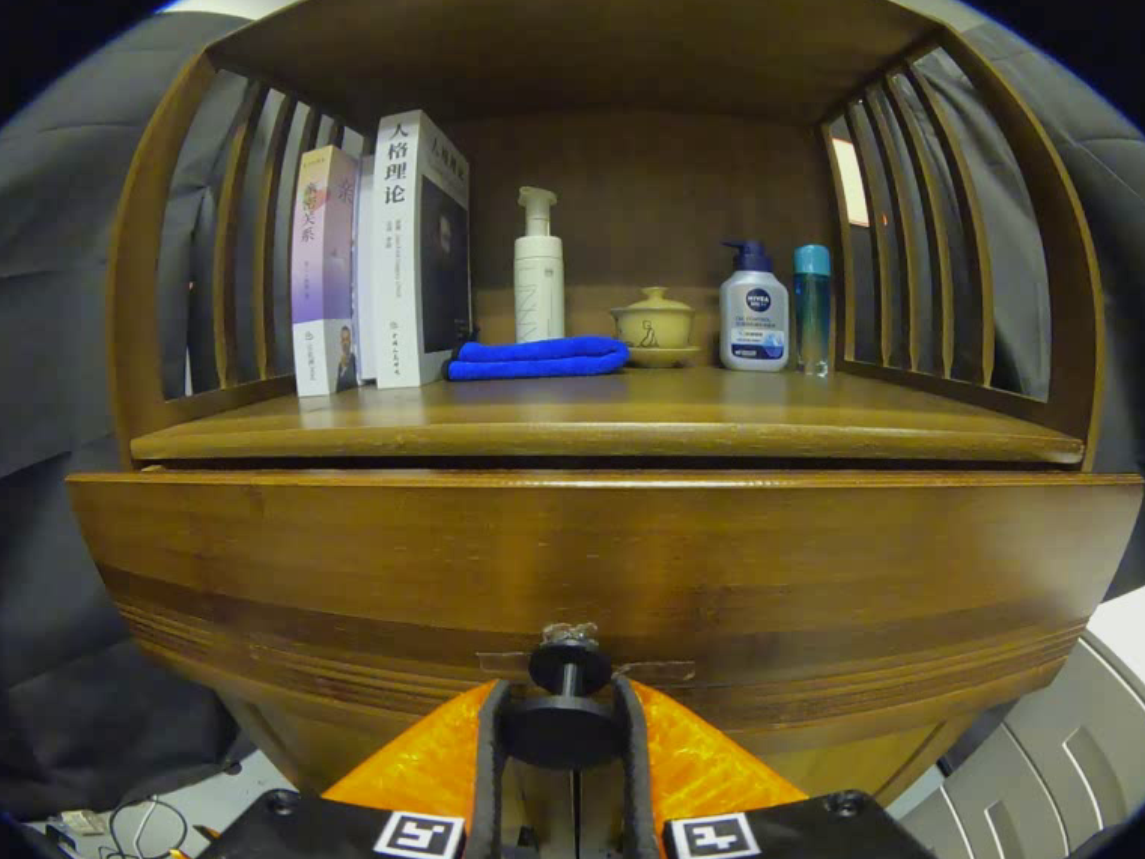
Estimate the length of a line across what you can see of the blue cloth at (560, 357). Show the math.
Physical size ~ 13.3 cm
Edge pixels: (448, 362), (628, 354)
Apparent size = sqrt((628 - 448)**2 + (362 - 354)**2) = 180 px
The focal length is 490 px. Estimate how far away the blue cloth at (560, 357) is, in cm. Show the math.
Depth = focal length * physical size / apparent size = 490 * 13.3 / 180 = 36.2 cm
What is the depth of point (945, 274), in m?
0.247
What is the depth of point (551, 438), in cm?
18.2
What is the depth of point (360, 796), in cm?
7.5
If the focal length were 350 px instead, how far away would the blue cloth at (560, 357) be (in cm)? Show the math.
Depth = focal length * physical size / apparent size = 350 * 13.3 / 180 = 25.9 cm
